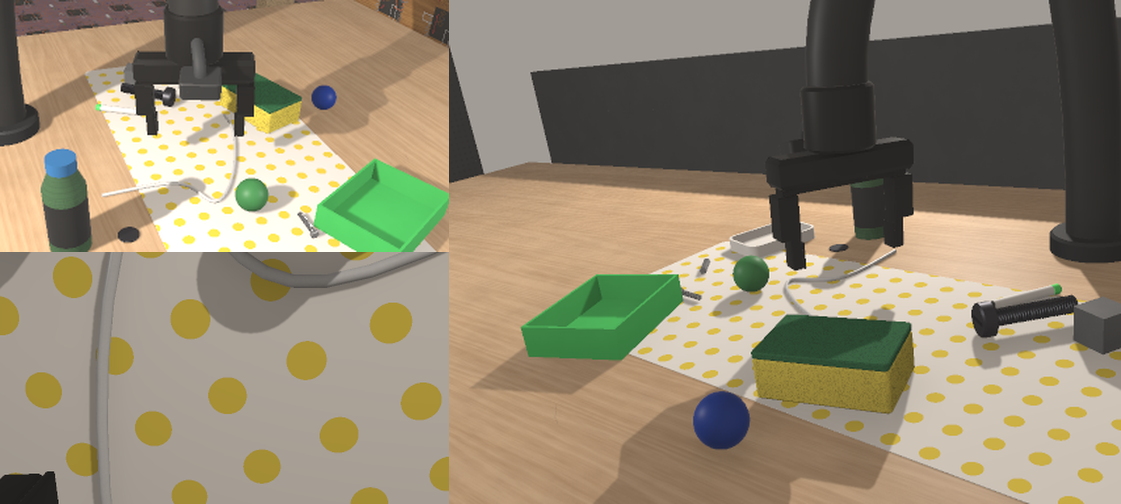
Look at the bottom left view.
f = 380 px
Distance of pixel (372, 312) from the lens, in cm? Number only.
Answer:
13.1
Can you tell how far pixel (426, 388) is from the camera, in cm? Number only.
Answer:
13.7
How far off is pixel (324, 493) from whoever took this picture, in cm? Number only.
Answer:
14.7
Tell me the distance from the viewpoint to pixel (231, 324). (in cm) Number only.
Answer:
13.2
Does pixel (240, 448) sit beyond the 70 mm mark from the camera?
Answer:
Yes.
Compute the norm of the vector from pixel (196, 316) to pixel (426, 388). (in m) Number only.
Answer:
0.084
